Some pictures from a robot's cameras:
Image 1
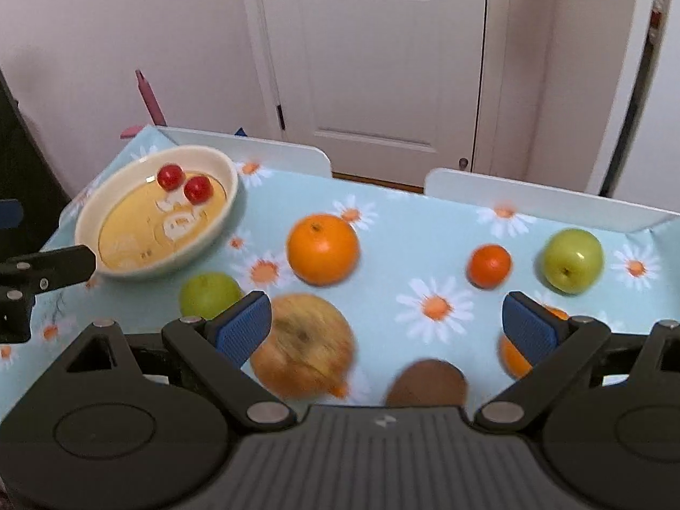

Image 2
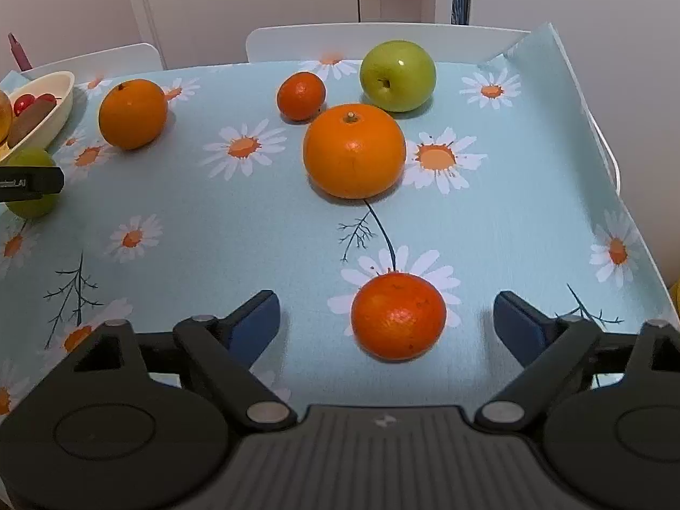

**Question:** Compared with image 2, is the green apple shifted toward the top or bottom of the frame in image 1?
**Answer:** bottom

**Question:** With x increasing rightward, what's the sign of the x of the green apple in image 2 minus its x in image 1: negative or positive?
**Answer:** negative

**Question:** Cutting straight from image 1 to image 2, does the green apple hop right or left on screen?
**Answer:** left

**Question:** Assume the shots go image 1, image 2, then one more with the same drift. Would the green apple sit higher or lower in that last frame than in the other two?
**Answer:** higher

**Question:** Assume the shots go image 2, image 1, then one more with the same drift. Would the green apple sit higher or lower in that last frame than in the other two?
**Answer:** lower

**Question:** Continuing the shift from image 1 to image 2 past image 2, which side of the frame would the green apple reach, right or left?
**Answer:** left

